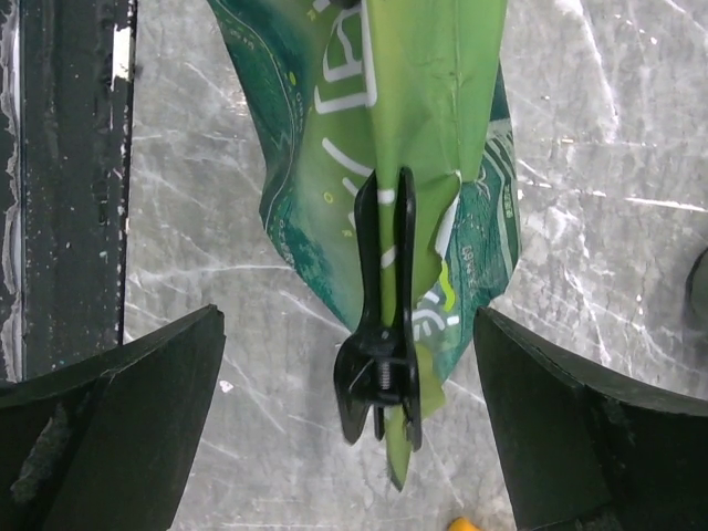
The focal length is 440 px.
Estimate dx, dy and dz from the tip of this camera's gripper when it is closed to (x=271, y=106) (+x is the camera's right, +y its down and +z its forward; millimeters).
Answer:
(-33, -84, 32)

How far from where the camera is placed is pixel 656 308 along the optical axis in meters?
0.317

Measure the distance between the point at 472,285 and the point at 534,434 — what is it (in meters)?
0.096

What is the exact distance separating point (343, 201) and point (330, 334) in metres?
0.183

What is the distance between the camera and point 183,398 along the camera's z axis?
0.117 metres

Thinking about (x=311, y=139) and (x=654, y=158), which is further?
(x=654, y=158)

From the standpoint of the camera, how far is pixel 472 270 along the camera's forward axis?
0.610ft

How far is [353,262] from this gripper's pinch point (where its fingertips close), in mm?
19

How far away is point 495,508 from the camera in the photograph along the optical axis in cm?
34.5

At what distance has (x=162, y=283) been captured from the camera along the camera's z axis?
29.2 centimetres

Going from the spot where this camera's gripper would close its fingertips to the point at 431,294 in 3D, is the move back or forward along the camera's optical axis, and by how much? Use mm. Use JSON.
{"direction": "forward", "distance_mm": 26}

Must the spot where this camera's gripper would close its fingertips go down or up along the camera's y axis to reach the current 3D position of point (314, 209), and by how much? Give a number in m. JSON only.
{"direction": "up", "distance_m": 0.037}

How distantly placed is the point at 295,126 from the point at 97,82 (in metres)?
0.177

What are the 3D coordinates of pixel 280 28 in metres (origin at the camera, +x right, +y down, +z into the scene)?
(-0.026, -0.075, 0.138)

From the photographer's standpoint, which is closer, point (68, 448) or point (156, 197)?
point (68, 448)

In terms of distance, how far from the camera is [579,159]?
29.1 centimetres

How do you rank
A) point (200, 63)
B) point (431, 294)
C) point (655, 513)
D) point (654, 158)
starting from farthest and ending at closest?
point (654, 158) > point (200, 63) > point (431, 294) > point (655, 513)

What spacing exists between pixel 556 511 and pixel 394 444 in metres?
0.069

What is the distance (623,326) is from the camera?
31.9 cm

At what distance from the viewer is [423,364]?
174 millimetres

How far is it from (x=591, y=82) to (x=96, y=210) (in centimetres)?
33.2

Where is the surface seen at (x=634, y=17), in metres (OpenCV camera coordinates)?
(0.174, -0.157, 0.274)

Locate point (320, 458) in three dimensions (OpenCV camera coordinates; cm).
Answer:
(-3.2, 14.7, 32.6)

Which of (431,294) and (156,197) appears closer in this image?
(431,294)

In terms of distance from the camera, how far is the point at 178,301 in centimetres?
29.5

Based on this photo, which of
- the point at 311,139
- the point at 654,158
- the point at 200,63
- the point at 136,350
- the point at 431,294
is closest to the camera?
the point at 136,350

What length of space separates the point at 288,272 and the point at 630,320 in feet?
0.824
